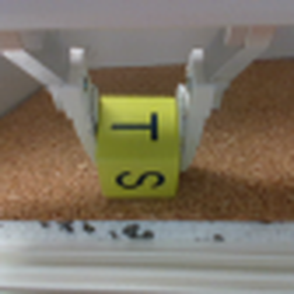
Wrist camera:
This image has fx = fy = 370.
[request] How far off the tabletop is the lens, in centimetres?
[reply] around 9.8 cm
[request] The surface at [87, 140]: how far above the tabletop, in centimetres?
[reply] around 3.2 cm
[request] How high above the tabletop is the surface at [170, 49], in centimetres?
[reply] around 1.6 cm
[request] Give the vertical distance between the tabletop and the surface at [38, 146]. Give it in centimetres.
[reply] around 0.0 cm
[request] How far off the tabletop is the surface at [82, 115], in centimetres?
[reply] around 4.9 cm
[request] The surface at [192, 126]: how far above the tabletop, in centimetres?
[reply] around 3.7 cm
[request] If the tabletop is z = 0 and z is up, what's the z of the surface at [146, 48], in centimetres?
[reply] around 1.9 cm
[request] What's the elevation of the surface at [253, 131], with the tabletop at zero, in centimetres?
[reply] around 0.0 cm
